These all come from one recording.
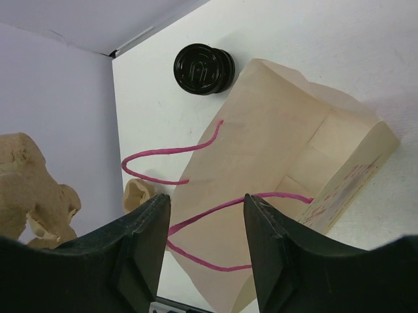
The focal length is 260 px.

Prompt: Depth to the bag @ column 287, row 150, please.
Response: 40.7 cm

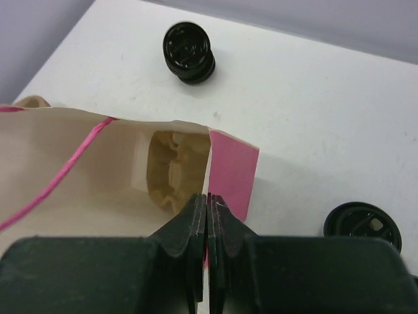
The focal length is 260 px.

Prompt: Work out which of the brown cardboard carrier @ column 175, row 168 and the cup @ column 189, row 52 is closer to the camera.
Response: the brown cardboard carrier

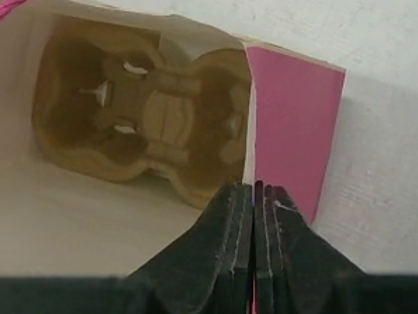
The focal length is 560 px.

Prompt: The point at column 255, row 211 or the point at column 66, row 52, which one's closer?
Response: the point at column 255, row 211

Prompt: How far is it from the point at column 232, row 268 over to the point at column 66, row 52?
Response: 28.4 cm

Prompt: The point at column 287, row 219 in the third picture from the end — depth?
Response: 10.0 cm

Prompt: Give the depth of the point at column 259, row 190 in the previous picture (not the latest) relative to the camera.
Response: 46.1 cm

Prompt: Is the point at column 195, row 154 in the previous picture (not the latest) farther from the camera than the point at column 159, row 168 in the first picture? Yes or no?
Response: no

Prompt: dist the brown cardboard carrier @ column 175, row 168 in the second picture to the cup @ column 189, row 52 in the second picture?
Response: 28.7 cm

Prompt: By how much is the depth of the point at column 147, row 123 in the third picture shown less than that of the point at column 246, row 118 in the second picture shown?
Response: 18.2 cm

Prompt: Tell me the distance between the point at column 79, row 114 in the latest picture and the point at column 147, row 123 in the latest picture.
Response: 5.1 cm

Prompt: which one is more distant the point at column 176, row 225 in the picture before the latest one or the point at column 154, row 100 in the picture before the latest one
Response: the point at column 154, row 100 in the picture before the latest one

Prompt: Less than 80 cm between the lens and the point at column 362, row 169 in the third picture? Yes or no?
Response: yes

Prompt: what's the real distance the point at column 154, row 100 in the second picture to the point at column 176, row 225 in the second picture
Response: 50.5 cm

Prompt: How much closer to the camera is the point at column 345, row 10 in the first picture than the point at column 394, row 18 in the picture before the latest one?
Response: 7.5 cm

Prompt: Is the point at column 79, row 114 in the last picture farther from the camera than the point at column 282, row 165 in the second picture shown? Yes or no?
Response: no

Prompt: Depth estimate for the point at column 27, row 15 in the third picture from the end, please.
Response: 61.2 cm

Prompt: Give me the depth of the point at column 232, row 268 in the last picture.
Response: 8.9 cm

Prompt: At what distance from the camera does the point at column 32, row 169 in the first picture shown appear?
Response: 13.3 cm

